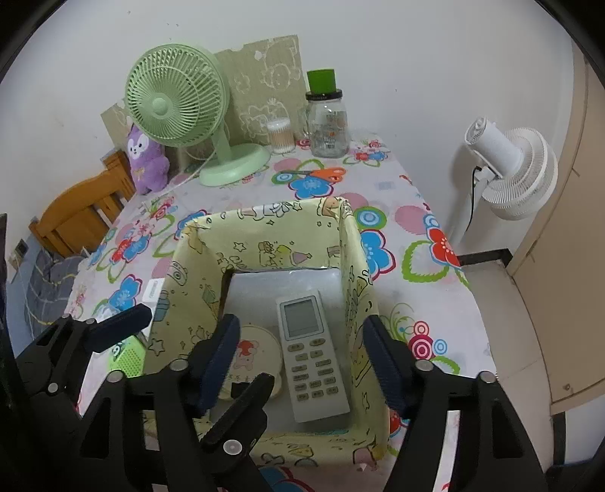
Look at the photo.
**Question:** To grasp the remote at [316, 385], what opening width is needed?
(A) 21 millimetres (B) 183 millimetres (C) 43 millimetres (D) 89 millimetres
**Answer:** (C) 43 millimetres

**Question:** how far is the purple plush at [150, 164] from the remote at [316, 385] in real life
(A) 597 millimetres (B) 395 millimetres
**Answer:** (A) 597 millimetres

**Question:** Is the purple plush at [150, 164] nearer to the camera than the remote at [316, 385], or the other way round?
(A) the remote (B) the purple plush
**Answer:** (A) the remote

